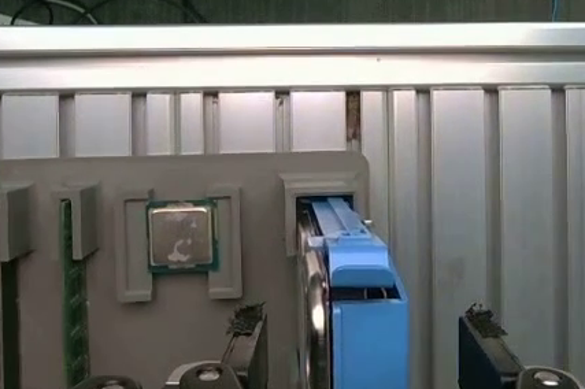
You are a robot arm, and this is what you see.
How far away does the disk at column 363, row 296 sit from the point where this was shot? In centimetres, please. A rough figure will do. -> The z-distance from the camera to the disk at column 363, row 296 is 15 centimetres.
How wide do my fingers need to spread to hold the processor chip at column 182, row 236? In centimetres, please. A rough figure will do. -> In reality, the processor chip at column 182, row 236 is 3 centimetres wide.
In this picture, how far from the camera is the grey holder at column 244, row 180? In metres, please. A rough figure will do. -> The grey holder at column 244, row 180 is at a depth of 0.29 metres.
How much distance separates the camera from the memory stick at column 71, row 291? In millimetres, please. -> From the viewpoint of this photo, the memory stick at column 71, row 291 is 270 millimetres away.
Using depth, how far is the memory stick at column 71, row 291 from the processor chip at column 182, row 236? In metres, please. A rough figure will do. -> Measured in 3D, the distance from the memory stick at column 71, row 291 to the processor chip at column 182, row 236 is 0.06 metres.
